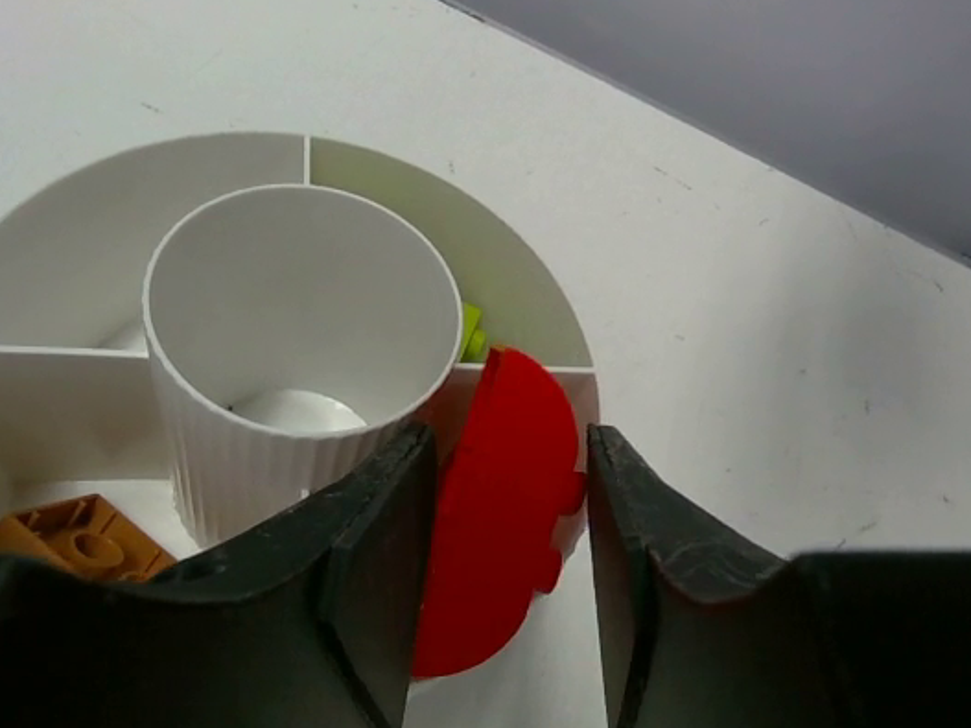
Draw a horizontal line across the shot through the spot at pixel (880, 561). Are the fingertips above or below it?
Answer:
In the shot, the fingertips are above the spot at pixel (880, 561).
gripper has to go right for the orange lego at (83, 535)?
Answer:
No.
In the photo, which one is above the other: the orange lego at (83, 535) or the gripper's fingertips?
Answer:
The gripper's fingertips appear above the orange lego at (83, 535) in the photo.
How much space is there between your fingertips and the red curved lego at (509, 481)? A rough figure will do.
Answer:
Close to 1 cm.
